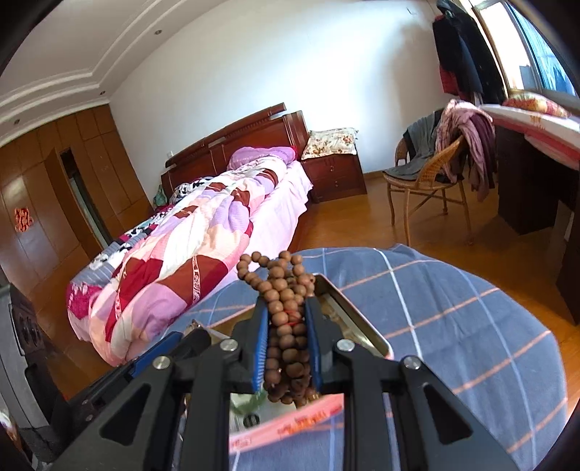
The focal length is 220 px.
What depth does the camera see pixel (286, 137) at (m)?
2.011 metres
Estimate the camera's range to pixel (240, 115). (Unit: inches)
85.3 inches
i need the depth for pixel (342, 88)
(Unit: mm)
1764 millimetres
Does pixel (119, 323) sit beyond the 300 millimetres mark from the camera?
yes
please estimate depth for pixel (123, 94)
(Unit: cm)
215.1 centimetres
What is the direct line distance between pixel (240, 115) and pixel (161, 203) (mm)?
1659 millimetres
